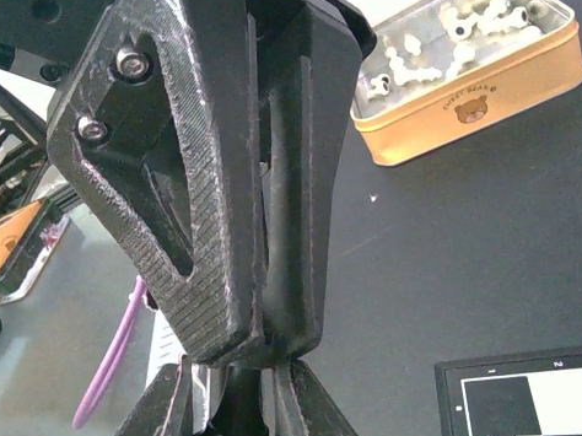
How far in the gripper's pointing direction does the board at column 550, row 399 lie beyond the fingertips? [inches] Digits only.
4.2

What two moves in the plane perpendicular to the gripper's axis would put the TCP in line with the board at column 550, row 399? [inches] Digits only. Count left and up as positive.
-6.4, -4.5

